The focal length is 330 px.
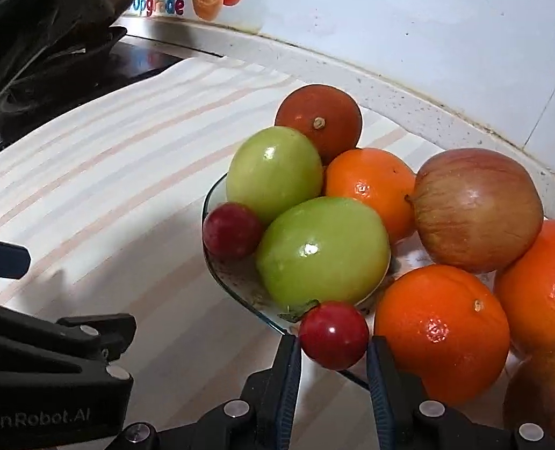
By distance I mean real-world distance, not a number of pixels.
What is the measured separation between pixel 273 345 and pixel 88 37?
43.6 cm

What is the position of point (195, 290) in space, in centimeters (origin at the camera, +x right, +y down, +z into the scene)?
(-4.5, 3.5, 17.5)

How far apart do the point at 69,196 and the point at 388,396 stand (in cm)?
25.6

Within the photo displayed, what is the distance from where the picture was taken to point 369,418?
129mm

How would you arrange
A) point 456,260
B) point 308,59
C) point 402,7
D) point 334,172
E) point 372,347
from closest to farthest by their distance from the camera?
1. point 372,347
2. point 456,260
3. point 334,172
4. point 402,7
5. point 308,59

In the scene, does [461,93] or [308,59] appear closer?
[461,93]

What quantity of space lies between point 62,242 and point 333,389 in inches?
7.60

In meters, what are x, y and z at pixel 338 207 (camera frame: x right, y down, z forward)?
(0.025, -0.008, 0.139)

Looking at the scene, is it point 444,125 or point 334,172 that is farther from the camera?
point 444,125

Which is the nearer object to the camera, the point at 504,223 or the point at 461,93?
the point at 504,223

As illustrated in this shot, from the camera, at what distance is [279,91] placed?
0.367 metres

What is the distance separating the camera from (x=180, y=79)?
0.385 metres

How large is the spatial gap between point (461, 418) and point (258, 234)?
0.113 metres

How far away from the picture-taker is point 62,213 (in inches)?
8.37

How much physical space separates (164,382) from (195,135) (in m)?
0.215

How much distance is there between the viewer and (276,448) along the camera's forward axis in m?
0.065

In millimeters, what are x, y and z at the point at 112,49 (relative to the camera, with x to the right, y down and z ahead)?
(-312, -323, 496)

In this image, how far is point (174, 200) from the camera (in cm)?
22.6

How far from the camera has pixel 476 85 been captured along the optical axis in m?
0.259

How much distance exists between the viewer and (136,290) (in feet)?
0.567

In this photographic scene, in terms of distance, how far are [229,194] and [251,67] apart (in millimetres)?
324

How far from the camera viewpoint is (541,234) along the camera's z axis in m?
0.122

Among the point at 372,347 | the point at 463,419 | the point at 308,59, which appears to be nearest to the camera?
the point at 463,419
